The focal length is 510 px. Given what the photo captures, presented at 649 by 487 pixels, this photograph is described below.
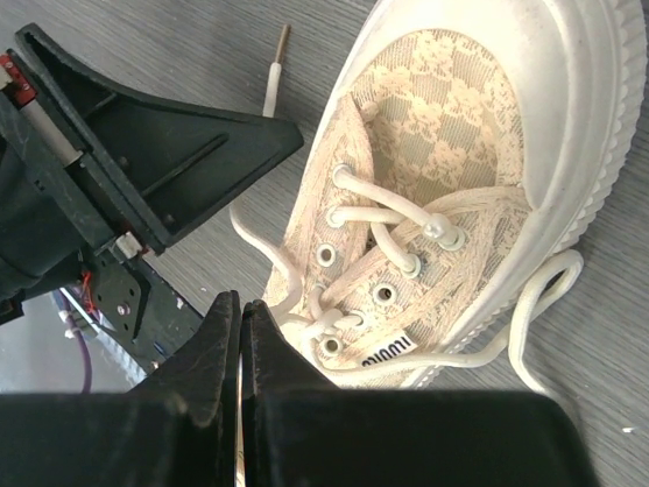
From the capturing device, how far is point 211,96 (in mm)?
285

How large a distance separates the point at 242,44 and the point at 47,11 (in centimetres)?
20.8

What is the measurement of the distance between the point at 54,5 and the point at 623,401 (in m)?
0.419

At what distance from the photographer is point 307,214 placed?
202 millimetres

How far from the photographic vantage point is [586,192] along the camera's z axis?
16.9 cm

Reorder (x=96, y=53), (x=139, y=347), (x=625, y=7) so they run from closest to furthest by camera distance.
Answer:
(x=625, y=7), (x=96, y=53), (x=139, y=347)

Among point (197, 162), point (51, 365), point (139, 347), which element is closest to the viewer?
point (197, 162)

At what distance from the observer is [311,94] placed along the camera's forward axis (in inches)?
9.71

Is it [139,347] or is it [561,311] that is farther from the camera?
[139,347]

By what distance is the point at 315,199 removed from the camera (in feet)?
0.653

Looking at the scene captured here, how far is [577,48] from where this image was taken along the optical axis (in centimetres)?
14.3

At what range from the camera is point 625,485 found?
214 millimetres

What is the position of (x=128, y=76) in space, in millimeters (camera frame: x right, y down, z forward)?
(-131, -112, 323)

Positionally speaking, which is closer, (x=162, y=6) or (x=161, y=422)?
(x=161, y=422)

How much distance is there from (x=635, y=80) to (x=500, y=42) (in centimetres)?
4.5

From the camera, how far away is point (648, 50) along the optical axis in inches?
6.76

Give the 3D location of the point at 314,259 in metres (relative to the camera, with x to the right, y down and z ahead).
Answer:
(-0.005, 0.006, 0.199)

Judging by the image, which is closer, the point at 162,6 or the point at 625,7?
the point at 625,7

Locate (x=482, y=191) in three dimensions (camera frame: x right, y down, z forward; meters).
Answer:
(0.048, -0.016, 0.165)

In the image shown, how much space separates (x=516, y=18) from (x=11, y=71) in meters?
0.173

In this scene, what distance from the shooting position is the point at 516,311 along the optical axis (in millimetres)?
189

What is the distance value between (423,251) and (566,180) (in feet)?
0.155

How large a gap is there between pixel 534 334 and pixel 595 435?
4.5 cm
